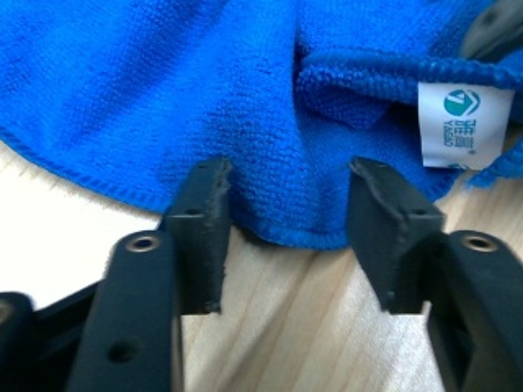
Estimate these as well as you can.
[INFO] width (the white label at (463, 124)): 2.5 centimetres
